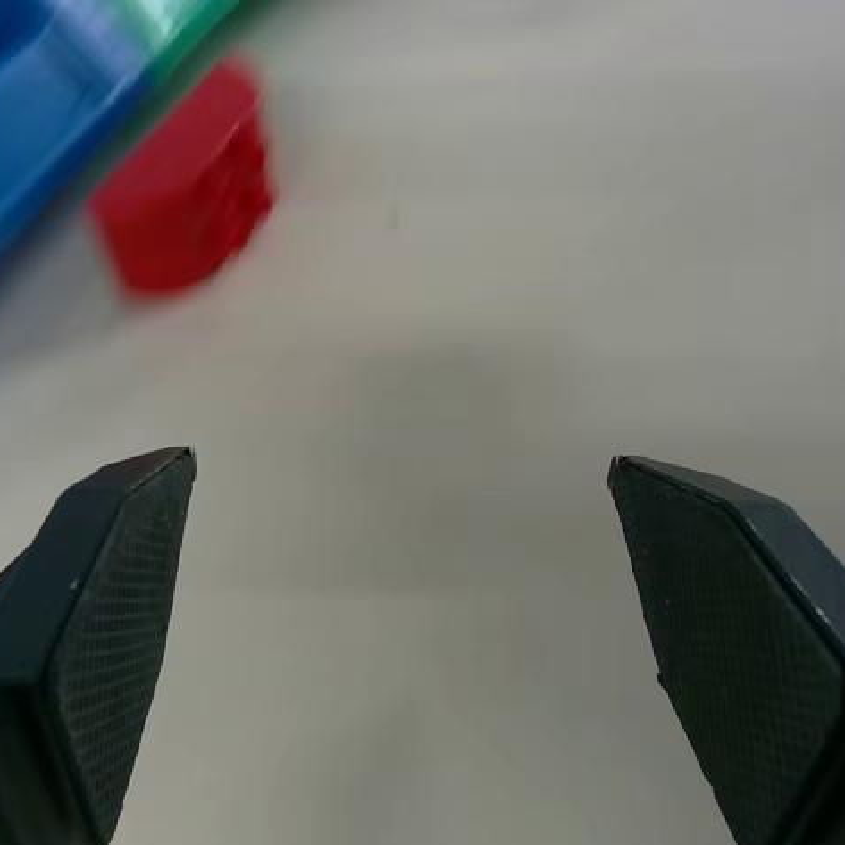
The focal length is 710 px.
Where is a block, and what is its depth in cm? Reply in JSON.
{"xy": [184, 197], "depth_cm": 17.4}
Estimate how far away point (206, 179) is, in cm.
17.7
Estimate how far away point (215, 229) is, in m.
0.187
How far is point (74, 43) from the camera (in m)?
0.188
